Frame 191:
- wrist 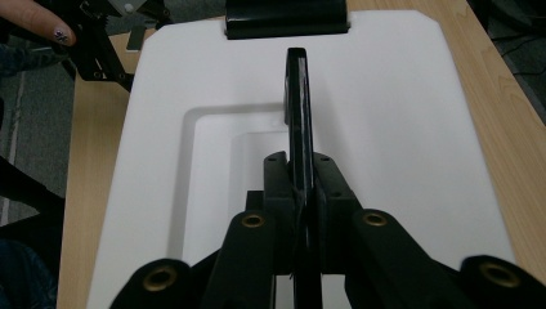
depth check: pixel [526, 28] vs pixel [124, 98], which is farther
pixel [526, 28]
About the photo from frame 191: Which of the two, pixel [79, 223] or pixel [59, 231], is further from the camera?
pixel [59, 231]
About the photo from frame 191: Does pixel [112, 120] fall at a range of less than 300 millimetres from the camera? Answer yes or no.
no
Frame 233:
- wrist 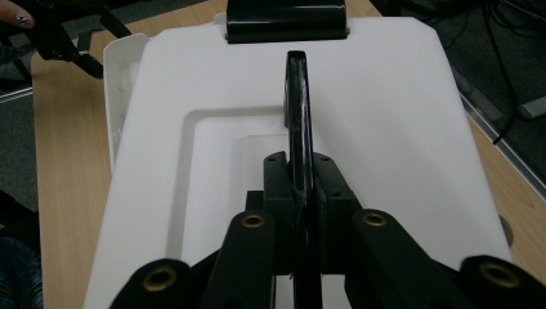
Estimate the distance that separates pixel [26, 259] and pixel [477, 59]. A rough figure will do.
1605 millimetres
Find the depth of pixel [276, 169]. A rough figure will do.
93 millimetres
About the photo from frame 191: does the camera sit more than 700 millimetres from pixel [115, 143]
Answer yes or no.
no
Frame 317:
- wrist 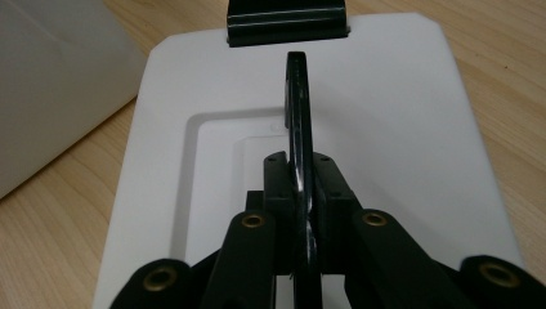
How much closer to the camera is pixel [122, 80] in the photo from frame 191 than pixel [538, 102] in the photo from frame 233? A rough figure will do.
802 millimetres
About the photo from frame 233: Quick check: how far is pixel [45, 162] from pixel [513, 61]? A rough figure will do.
1646 millimetres
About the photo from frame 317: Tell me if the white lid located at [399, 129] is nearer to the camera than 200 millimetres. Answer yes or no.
yes
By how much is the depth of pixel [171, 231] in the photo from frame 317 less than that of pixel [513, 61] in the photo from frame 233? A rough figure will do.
1055 millimetres
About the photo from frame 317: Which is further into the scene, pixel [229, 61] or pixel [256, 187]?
pixel [229, 61]
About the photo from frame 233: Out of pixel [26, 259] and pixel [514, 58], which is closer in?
pixel [26, 259]
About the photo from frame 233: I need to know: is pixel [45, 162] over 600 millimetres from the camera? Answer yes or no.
no
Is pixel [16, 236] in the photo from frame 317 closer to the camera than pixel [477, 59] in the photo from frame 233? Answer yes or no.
yes
